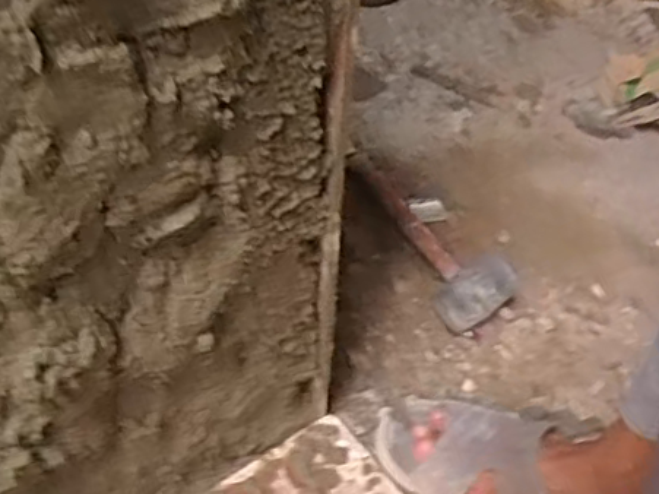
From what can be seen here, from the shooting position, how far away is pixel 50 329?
509mm

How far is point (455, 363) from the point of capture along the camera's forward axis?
3.122 ft

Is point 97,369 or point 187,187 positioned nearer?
point 187,187

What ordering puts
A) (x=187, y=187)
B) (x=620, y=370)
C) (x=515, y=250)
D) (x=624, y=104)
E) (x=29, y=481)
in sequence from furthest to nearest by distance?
(x=624, y=104) → (x=515, y=250) → (x=620, y=370) → (x=29, y=481) → (x=187, y=187)

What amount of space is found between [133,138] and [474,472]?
1.665 ft

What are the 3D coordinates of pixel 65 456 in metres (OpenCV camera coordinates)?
(-0.199, 0.157, 0.626)

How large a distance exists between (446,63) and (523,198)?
0.321 m

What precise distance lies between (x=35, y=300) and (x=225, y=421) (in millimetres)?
295

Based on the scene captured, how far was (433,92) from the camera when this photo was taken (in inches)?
51.21

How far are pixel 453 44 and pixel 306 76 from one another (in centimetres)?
96.2

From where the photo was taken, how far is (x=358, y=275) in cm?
103.9

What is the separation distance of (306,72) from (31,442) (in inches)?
12.59

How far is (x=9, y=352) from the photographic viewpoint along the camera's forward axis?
0.501 metres

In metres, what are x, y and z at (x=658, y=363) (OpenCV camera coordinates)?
(0.280, 0.099, 0.716)

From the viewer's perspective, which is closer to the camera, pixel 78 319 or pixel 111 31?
pixel 111 31

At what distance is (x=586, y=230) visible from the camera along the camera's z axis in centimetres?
110.8

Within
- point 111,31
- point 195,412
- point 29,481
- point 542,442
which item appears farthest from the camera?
point 542,442

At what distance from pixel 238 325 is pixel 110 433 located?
13.3cm

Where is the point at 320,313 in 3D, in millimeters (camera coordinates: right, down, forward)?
(-8, 57, 715)

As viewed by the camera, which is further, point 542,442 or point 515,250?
point 515,250

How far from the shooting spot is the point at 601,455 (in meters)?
0.758

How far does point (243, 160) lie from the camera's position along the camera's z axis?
50.9 cm

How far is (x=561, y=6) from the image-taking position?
4.911 ft
